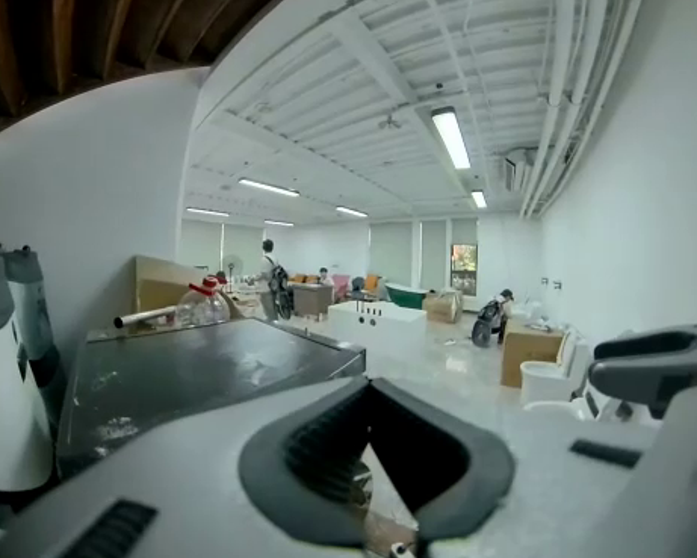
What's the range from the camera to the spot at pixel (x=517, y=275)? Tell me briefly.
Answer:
Close to 4.40 m.
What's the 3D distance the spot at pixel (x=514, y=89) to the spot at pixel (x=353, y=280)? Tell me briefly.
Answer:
They're about 5.11 m apart.
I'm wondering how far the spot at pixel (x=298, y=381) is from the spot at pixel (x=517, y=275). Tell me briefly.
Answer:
My estimate is 5.61 m.
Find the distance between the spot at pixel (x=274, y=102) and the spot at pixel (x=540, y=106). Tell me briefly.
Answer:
Estimated: 2.58 m.
